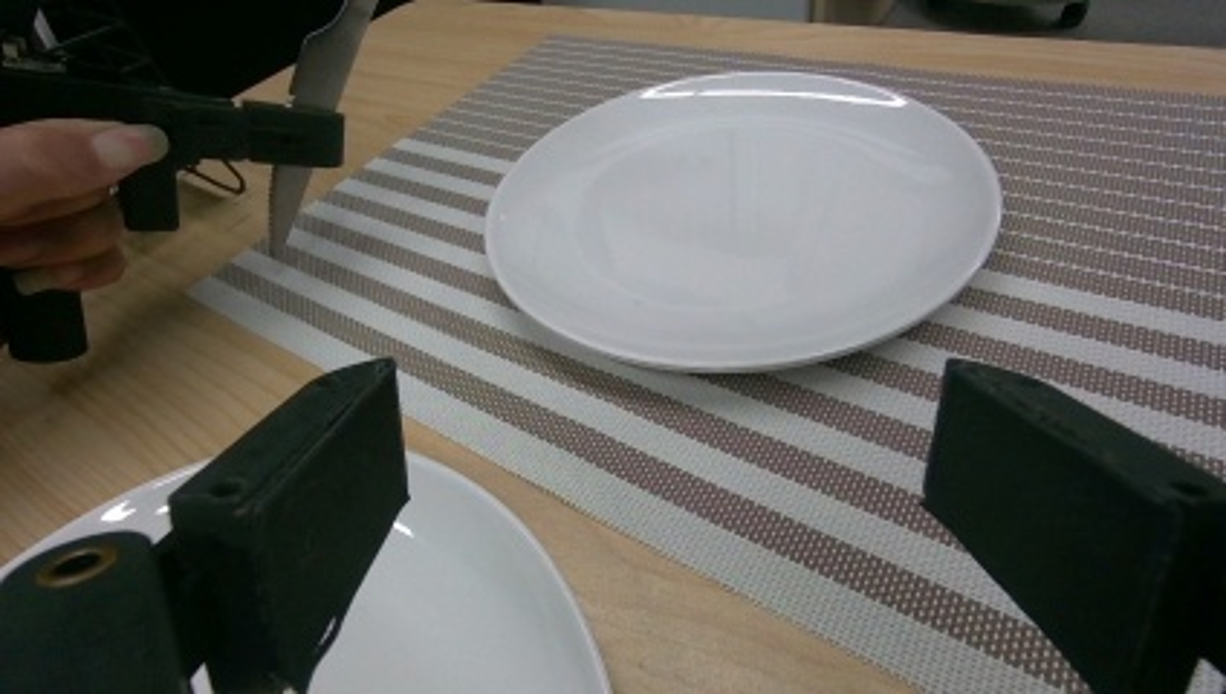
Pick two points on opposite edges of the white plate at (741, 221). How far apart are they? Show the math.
True span ≈ 19.4 cm
Edge pixels: (487, 221), (999, 221)
Apparent span = 999 - 487 = 512 px
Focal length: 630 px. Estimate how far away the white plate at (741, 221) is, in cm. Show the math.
Distance = focal length * true span / apparent span = 630 * 19.4 / 512 = 23.9 cm
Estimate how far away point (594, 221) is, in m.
0.279
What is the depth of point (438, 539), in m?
0.173
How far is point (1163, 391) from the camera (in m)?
0.183
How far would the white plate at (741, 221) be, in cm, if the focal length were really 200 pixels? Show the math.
Distance = focal length * true span / apparent span = 200 * 19.4 / 512 = 7.6 cm
